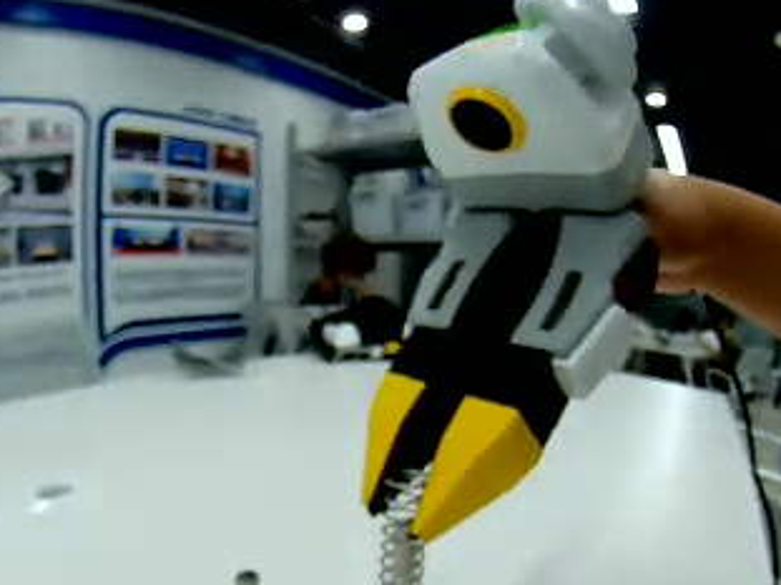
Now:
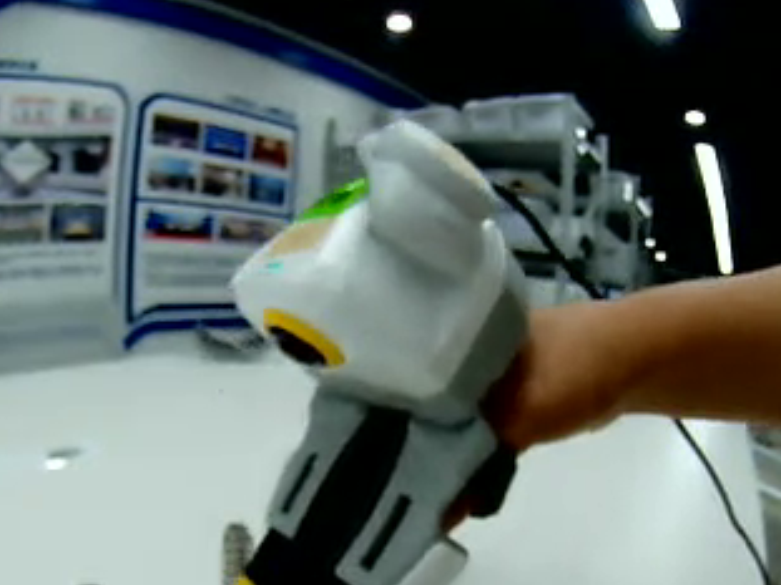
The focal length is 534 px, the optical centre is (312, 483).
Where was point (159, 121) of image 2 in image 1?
[120, 136]
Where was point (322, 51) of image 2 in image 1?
[280, 55]
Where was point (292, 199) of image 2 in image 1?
[257, 206]
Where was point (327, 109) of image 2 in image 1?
[288, 113]
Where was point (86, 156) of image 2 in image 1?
[49, 176]
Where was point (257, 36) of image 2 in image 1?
[214, 44]
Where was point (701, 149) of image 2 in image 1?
[664, 131]
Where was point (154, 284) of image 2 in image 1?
[124, 302]
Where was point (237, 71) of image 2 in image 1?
[195, 81]
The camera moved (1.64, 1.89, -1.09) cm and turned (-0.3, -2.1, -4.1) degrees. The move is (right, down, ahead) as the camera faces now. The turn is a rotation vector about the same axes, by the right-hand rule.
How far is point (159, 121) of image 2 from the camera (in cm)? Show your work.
Match in image 1: (120, 136)
Lens distortion: too large to triangulate
Estimated depth ≈ 191.6 cm
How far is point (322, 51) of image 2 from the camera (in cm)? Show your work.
Match in image 1: (280, 55)
Lens distortion: too large to triangulate
Estimated depth ≈ 230.9 cm
